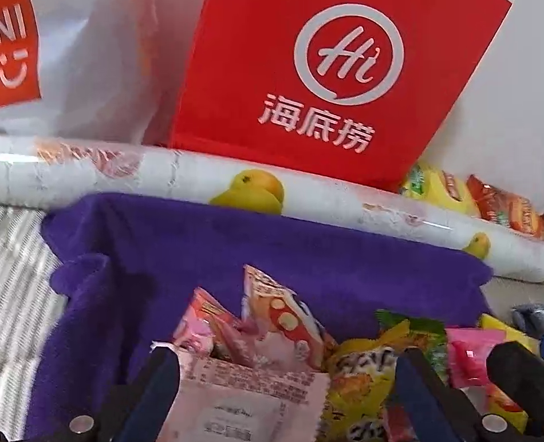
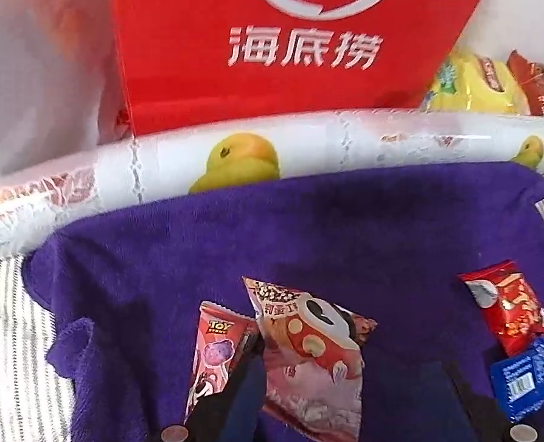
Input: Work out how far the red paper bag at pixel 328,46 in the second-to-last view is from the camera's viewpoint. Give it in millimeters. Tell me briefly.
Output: It's roughly 236 millimeters from the lens.
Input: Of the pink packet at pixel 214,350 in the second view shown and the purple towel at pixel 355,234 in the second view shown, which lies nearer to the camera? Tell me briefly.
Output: The pink packet, it seems.
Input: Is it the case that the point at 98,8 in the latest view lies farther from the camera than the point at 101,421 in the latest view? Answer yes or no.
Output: yes
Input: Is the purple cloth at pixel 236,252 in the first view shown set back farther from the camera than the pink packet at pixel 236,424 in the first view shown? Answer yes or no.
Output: yes
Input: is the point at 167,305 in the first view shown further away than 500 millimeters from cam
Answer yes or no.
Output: no
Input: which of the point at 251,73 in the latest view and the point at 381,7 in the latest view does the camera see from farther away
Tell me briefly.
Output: the point at 251,73 in the latest view
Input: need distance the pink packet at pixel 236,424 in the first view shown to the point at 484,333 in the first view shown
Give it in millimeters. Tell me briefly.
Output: Estimated: 167 millimeters.
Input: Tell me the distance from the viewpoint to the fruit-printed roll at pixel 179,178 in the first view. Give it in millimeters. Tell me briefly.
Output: Depth: 233 millimeters.
